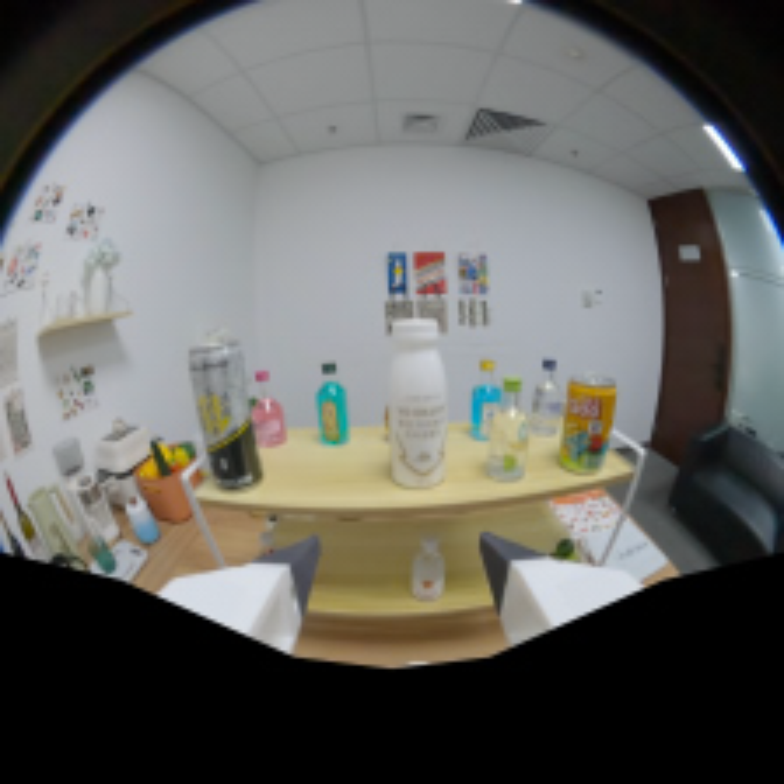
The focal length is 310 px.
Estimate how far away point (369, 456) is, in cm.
34.5
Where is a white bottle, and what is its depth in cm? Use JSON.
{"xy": [414, 404], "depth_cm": 25.1}
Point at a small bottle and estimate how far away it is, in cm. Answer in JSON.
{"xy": [425, 568], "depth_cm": 29.7}
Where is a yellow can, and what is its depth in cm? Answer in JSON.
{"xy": [589, 425], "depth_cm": 24.5}
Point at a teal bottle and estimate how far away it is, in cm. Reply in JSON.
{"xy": [330, 404], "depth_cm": 36.0}
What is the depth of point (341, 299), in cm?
198.0
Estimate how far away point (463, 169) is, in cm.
172.7
